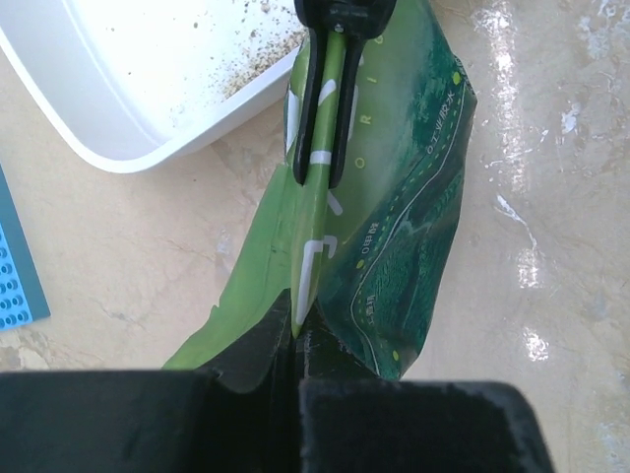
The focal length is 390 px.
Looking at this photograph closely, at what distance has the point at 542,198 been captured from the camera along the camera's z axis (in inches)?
10.55

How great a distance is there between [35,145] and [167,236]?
16.4 centimetres

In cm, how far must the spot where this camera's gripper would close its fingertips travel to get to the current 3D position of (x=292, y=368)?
5.9

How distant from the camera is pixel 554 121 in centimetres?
26.1

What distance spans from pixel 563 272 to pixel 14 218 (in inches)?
19.23

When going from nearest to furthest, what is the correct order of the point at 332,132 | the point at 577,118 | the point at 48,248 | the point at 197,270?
the point at 332,132 < the point at 577,118 < the point at 197,270 < the point at 48,248

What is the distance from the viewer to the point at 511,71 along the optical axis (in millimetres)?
264

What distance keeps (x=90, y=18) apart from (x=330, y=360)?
38.1cm

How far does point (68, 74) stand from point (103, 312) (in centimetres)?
21.2

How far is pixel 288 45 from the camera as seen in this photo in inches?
11.56

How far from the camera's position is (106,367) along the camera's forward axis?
14.69 inches

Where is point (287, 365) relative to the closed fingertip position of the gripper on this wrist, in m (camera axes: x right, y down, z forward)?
(0.000, 0.005, -0.059)

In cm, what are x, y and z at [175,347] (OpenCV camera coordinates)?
(-13.4, 9.9, 35.2)

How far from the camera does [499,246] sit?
10.95 inches

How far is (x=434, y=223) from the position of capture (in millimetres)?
195

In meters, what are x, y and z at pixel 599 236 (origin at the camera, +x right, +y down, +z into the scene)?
(0.193, -0.002, 0.262)

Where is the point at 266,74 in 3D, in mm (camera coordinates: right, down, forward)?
(-32, -95, 220)

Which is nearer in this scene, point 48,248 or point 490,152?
point 490,152

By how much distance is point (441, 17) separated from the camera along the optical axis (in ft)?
0.884

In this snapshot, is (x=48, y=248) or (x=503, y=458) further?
(x=48, y=248)

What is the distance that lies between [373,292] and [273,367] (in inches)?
3.78

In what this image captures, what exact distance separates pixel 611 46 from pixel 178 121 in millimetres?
320

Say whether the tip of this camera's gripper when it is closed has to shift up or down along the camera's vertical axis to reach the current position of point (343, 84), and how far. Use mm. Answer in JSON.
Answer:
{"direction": "up", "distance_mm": 64}

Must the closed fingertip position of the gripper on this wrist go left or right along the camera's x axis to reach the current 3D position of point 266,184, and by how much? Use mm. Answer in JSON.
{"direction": "left", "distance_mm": 37}

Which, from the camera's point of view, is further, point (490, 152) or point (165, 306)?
point (165, 306)

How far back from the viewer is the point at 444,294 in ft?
0.954

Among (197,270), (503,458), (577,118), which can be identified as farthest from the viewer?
(197,270)
